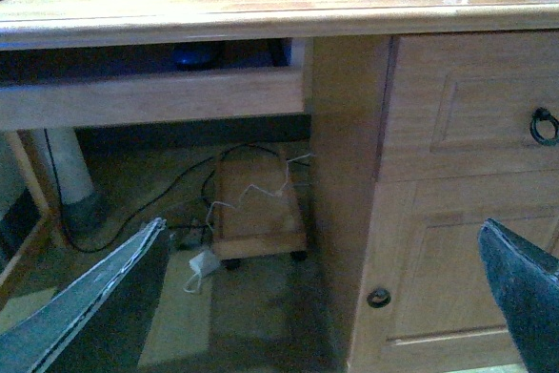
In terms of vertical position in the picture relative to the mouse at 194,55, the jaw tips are further down.
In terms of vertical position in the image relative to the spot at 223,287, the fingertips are further up.
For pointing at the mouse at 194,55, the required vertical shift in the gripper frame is down.
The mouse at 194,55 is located 13.0in from the end effector's fingertips.
